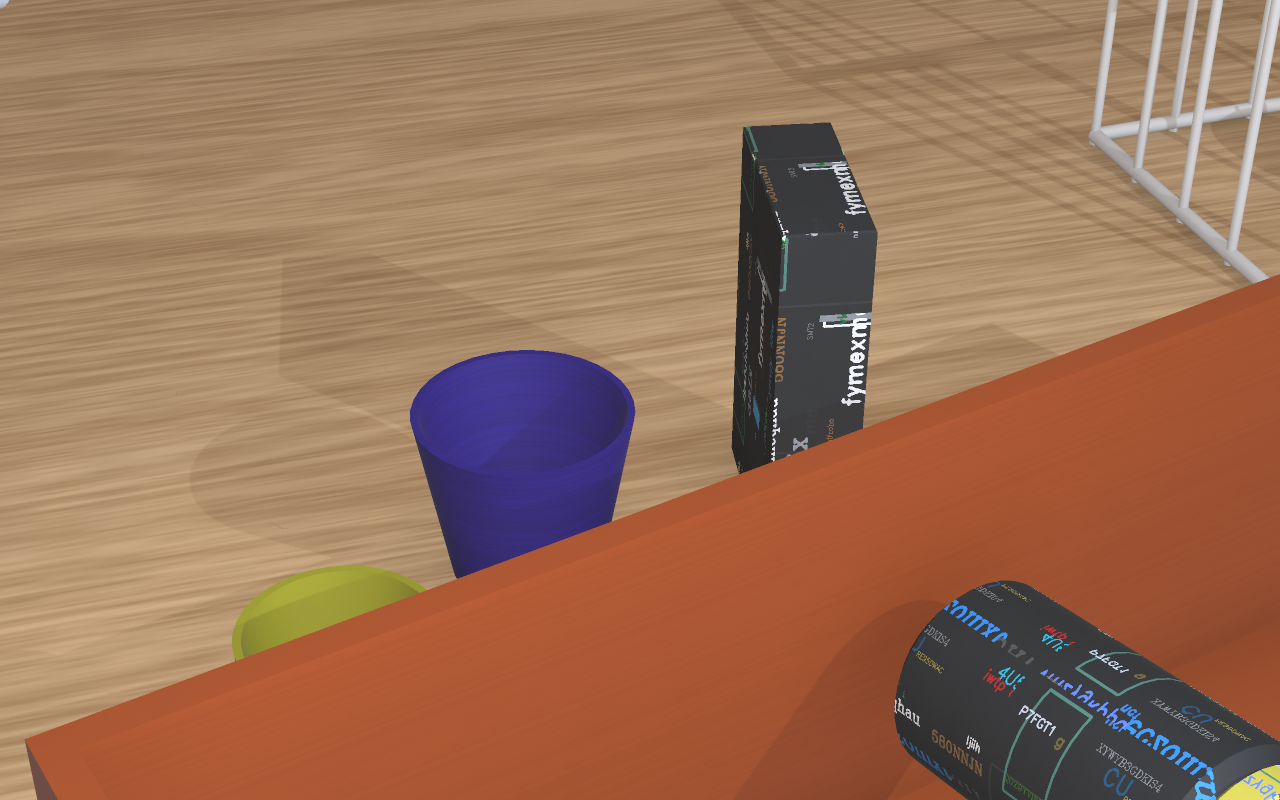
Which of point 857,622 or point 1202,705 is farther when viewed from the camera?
point 857,622

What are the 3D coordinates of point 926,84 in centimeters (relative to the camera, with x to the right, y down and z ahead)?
(17.2, -18.9, 129.1)

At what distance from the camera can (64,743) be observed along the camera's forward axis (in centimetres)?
57.3

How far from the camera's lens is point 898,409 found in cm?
100.6

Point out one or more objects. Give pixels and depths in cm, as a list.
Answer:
- cup (520, 435): 91.8 cm

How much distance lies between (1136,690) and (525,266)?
0.528m

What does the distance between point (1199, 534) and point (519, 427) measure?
285 mm

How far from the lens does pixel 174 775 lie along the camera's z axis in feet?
1.949

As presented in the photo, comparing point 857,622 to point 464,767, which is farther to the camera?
point 857,622

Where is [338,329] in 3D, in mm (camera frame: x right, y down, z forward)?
(-149, -35, 1061)

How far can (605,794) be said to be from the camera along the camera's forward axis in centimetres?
69.9

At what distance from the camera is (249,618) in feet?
2.379

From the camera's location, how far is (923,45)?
1337 mm

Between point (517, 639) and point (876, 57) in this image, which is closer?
point (517, 639)

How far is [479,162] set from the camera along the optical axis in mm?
1206

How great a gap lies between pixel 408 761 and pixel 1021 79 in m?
0.781

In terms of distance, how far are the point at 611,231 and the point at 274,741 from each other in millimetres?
573

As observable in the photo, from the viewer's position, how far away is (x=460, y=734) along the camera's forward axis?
25.51 inches
